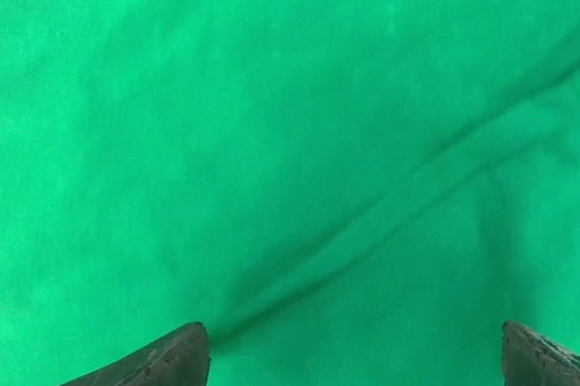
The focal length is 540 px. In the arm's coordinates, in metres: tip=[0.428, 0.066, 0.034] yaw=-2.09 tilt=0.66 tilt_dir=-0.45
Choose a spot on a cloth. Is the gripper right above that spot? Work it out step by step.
Cloth: at (349, 152)
Where the gripper would land: (358, 322)
Offset right in the picture: about -0.002 m
Offset up in the picture: about 0.052 m
Picture right, in the arm's axes = (cos(yaw), sin(yaw)) = (cos(-2.09), sin(-2.09)) = (-0.496, -0.868)
Picture up, in the arm's axes = (-sin(yaw), cos(yaw)) = (0.868, -0.496)
Move = offset right * picture right + offset up * picture up = -0.002 * (-0.496, -0.868) + 0.052 * (0.868, -0.496) = (0.046, -0.024) m
New position = tip + move = (0.428, 0.066) + (0.046, -0.024) = (0.474, 0.042) m
Distance to move = sqrt(0.046^2 + (-0.024)^2) = 0.052 m
Lined up (within 0.02 m)? 0.052 >= 0.02, so no
